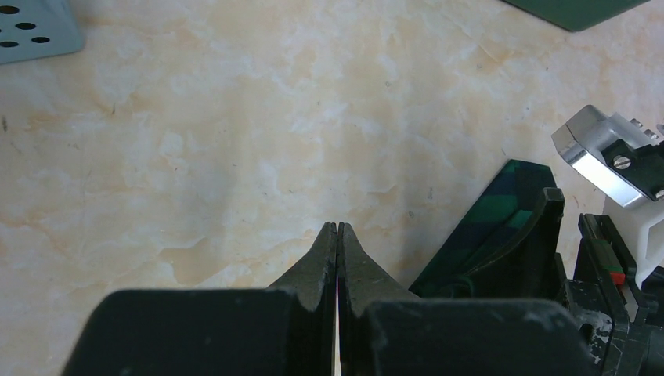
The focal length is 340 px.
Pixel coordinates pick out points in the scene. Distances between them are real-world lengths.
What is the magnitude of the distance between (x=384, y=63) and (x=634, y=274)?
0.711ft

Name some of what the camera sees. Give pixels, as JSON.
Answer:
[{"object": "dark green tie", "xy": [500, 205]}]

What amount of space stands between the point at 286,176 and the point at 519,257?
0.17m

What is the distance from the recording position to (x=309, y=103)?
10.15 inches

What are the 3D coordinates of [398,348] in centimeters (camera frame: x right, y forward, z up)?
(0.6, 3.1, -1.5)

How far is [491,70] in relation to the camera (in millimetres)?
319

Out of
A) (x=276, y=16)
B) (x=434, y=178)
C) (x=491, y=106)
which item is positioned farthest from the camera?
(x=491, y=106)

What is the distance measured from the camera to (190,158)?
0.23m

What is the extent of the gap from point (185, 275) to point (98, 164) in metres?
0.09

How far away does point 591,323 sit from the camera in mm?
128

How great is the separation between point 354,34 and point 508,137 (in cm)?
17.2

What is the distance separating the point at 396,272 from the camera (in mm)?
267

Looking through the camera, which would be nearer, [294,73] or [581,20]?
[294,73]

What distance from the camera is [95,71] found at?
8.40 inches

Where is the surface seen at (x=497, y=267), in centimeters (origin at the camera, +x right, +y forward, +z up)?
(10.9, 22.8, -5.4)

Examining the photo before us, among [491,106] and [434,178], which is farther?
[491,106]

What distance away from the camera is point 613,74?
1.234ft

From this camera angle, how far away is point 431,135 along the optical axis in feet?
0.95
